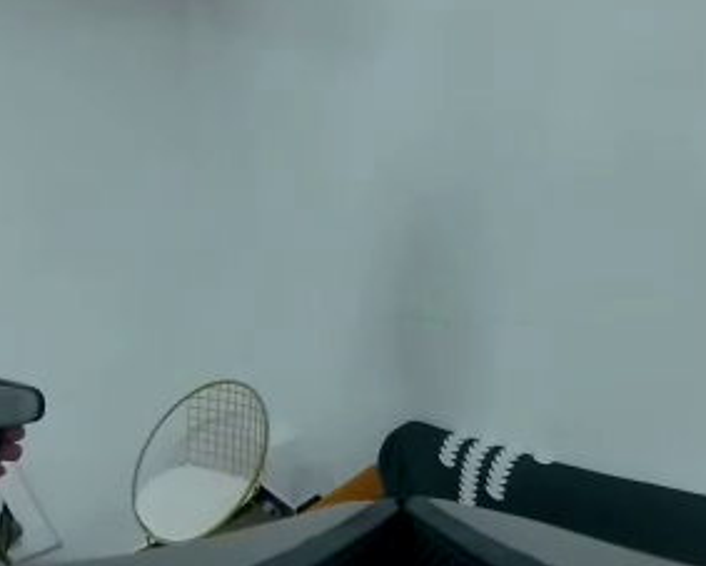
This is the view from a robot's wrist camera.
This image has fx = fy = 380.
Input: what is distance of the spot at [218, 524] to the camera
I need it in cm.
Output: 102.0 cm
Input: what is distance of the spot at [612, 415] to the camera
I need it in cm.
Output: 60.6 cm
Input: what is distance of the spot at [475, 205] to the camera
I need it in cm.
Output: 76.2 cm
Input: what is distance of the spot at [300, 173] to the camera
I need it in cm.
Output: 114.3 cm
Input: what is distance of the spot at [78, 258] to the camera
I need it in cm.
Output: 129.7 cm
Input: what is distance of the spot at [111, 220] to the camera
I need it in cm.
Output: 135.9 cm
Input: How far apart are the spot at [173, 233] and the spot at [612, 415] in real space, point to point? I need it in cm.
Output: 159.6 cm
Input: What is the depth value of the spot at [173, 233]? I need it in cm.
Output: 150.0 cm
